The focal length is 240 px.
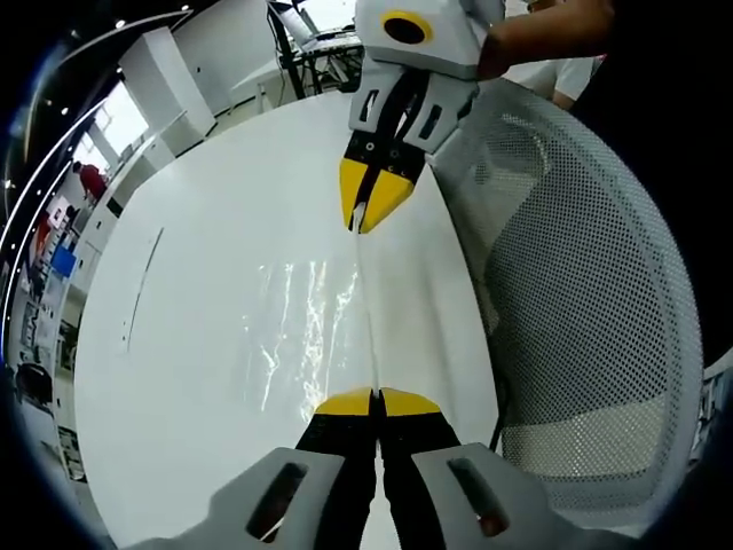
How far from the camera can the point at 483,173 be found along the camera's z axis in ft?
0.802

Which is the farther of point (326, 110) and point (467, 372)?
point (326, 110)

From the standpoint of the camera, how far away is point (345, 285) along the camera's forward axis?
258mm

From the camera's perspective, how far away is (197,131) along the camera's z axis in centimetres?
245.7

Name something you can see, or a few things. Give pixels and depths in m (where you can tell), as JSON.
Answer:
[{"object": "white table", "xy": [183, 378], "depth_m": 0.232}, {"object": "white mesh chair", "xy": [584, 298]}, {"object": "clear plastic zip bag", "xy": [304, 327]}]

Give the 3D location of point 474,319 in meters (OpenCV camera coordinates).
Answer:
(0.098, 0.041, 0.217)

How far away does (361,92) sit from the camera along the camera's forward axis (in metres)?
0.134

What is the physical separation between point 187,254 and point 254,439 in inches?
12.99

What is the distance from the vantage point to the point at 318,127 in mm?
452

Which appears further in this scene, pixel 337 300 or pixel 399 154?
pixel 337 300

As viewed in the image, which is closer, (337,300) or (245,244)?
(337,300)

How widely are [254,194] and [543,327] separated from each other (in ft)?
1.483

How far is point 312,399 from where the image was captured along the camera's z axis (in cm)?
20.7

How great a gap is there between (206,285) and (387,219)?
0.275 m

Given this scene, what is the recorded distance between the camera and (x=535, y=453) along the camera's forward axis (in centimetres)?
14.7

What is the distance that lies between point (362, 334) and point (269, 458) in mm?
181

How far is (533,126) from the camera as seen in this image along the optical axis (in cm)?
16.6

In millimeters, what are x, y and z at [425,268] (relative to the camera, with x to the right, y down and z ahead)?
(55, -8, 252)
